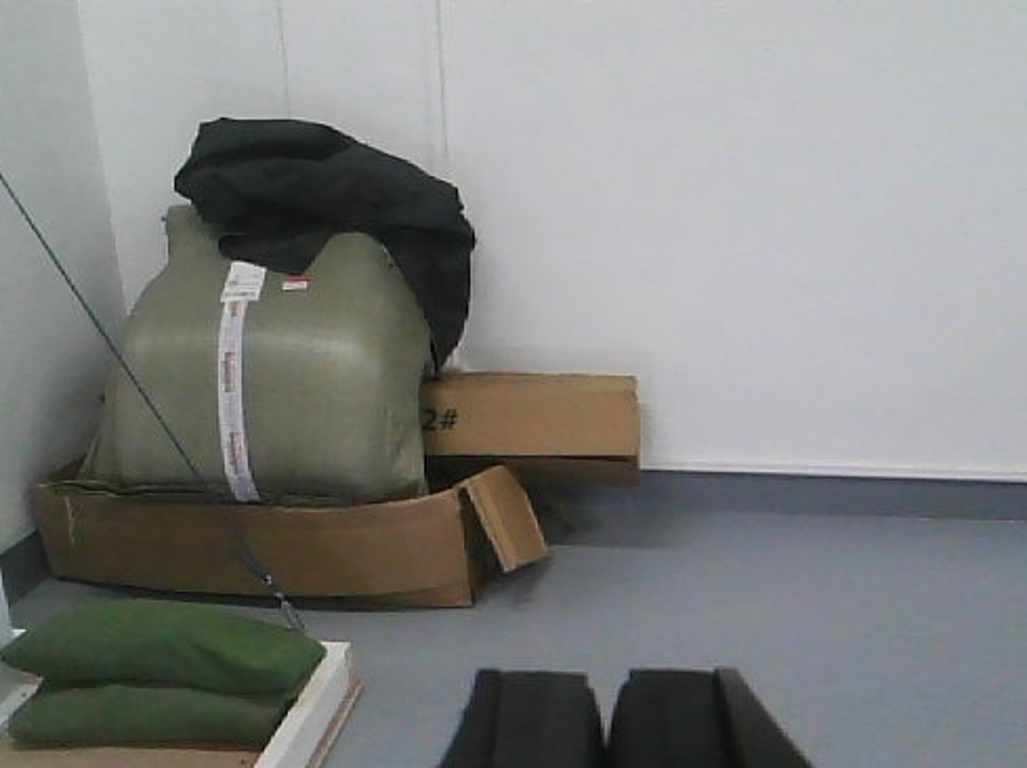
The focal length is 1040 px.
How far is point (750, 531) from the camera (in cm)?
238.4
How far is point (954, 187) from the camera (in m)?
2.20
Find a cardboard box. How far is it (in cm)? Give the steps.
Position in the image: (423, 550)
Opposite edges: (43, 540), (543, 535)
Size in the image = sqrt((543 - 43)^2 + (540 - 535)^2) = 500 px
Actual size: about 97.9 cm
Depth = focal length * actual size / size in the image = 1040 * 97.9 / 500 = 203.6 cm
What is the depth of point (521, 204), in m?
2.29
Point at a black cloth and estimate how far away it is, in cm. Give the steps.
Position in the image: (286, 183)
Opposite edges: (193, 145), (469, 287)
Size in the image = sqrt((469 - 193)^2 + (287 - 145)^2) = 310 px
Actual size: about 59.6 cm
Depth = focal length * actual size / size in the image = 1040 * 59.6 / 310 = 199.9 cm
